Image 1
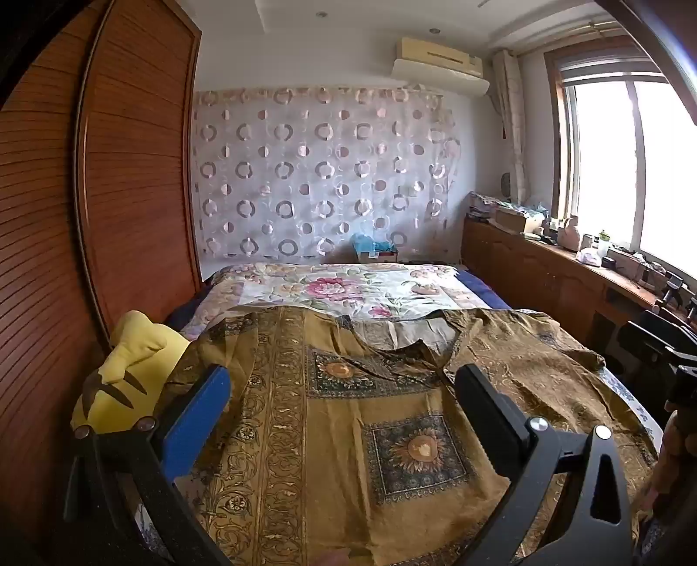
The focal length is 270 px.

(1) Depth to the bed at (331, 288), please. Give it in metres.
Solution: about 1.240 m
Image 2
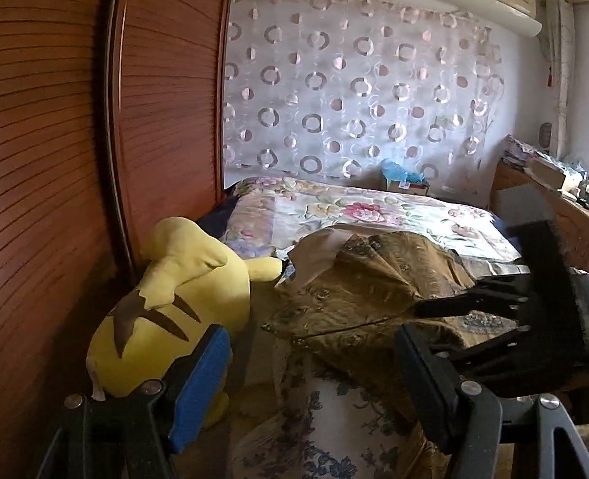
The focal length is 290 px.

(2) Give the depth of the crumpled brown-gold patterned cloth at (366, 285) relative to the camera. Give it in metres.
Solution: about 0.286 m
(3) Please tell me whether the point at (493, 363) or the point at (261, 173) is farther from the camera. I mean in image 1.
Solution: the point at (261, 173)
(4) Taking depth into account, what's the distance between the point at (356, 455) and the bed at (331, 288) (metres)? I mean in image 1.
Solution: about 1.038 m
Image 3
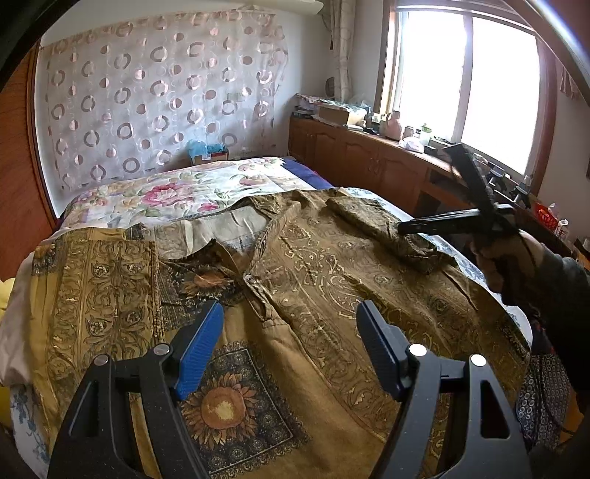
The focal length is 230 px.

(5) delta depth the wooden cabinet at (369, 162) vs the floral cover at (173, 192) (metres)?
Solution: about 0.482 m
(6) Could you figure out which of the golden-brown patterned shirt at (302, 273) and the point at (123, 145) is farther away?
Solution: the point at (123, 145)
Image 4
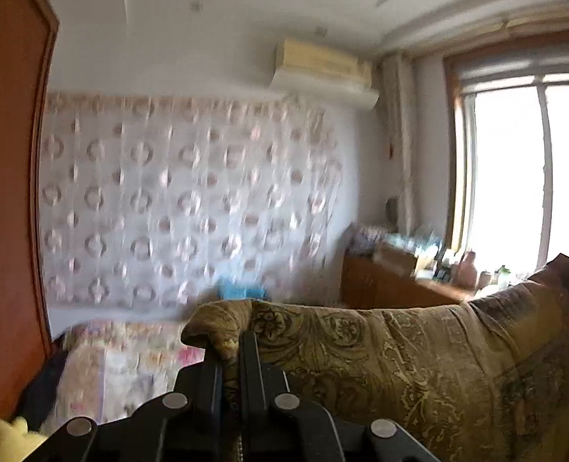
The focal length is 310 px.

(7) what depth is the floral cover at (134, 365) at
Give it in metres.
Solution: about 0.956 m
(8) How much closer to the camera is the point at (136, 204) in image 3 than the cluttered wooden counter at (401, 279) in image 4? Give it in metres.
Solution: 1.059 m
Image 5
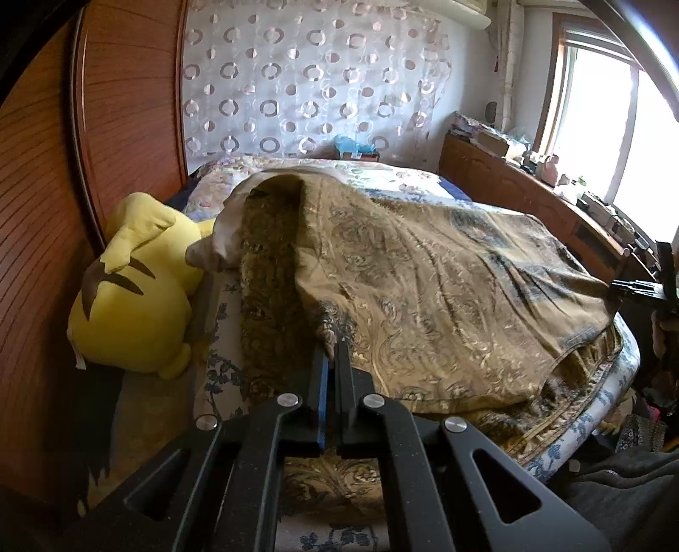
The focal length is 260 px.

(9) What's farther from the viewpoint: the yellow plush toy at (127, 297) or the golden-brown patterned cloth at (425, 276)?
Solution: the yellow plush toy
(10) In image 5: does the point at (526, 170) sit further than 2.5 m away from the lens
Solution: nope
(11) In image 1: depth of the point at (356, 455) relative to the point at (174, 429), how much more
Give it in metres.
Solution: about 0.158 m
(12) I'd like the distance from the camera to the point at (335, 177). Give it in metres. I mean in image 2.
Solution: about 2.073 m
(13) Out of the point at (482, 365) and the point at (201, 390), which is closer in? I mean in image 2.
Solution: the point at (201, 390)
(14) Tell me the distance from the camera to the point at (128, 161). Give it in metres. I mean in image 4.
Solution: about 1.738 m
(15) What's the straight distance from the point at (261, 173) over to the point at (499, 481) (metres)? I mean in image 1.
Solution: about 2.097 m
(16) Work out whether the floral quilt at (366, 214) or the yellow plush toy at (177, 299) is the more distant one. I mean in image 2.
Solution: the floral quilt
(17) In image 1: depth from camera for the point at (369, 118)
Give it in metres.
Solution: about 1.736 m
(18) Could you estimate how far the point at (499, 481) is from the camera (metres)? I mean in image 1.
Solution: about 0.170 m
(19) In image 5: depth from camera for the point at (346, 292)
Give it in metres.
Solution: about 0.169 m
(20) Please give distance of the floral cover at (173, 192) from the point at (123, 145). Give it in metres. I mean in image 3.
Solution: about 1.003 m
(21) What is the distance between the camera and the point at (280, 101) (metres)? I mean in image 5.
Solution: about 1.550 m
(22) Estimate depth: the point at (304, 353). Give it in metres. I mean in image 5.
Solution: about 0.176 m
